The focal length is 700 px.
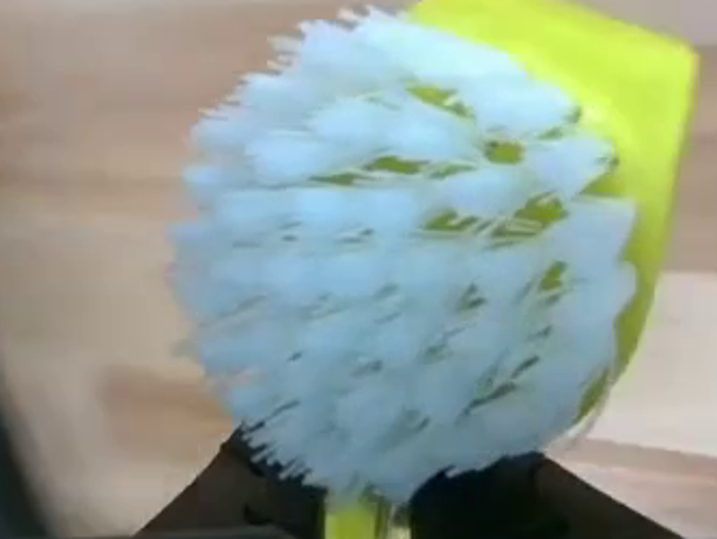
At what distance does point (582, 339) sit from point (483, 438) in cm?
1.5

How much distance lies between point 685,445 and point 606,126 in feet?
0.30

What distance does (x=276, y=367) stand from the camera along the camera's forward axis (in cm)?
7.7

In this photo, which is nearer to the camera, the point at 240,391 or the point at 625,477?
the point at 240,391

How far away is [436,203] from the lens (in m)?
0.07

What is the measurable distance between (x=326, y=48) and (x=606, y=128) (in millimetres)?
31

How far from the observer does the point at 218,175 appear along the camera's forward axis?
76 millimetres

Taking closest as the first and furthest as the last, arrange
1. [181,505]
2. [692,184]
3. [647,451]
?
[181,505]
[692,184]
[647,451]

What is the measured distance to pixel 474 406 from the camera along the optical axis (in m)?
0.08

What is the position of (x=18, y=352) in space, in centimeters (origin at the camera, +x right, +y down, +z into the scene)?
(-8.6, 2.1, 17.0)

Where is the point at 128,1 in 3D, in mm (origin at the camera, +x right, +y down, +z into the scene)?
(-37, -43, 109)

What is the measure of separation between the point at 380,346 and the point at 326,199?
0.02 meters

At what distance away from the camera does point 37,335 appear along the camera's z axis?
0.16m

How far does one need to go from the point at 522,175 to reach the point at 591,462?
0.316ft

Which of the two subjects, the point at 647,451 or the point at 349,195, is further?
the point at 647,451

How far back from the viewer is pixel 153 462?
0.19 metres

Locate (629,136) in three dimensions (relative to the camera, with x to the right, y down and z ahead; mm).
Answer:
(28, -14, 76)

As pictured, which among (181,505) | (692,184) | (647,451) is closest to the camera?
(181,505)

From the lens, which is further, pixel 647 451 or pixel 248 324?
pixel 647 451

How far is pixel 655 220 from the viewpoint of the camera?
0.08 metres

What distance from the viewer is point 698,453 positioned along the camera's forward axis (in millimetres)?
142

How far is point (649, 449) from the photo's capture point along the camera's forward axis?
0.473ft
